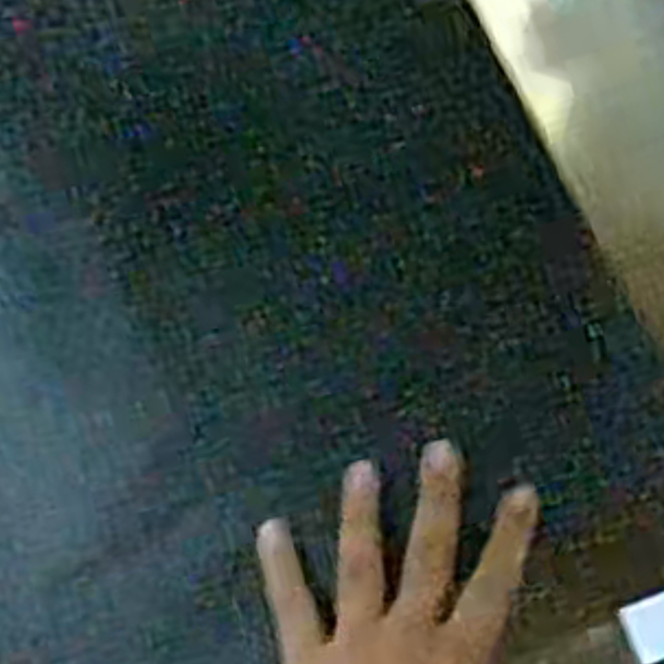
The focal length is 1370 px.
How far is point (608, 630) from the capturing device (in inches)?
23.34

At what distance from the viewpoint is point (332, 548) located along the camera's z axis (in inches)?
23.88

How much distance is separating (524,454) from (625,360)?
2.67 inches

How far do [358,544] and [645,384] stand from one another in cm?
15.4

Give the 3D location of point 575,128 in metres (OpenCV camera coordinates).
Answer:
(0.116, -0.097, 0.655)

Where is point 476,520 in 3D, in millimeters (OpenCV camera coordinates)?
(65, 84, 609)

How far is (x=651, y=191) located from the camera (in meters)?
0.652

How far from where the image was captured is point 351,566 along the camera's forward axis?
0.601 m

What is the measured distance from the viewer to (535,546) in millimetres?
604

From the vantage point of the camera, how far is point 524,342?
0.638 m

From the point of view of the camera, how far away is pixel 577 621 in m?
0.592

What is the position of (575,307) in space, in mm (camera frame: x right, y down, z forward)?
(115, -11, 645)

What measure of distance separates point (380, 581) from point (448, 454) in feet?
0.220

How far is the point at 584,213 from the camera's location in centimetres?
65.2

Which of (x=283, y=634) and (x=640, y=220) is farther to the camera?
(x=640, y=220)

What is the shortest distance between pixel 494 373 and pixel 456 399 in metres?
0.021

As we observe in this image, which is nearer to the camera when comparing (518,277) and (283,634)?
(283,634)

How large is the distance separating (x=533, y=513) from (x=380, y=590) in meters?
0.078

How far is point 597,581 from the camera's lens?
602 mm

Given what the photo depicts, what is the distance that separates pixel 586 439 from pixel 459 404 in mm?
61
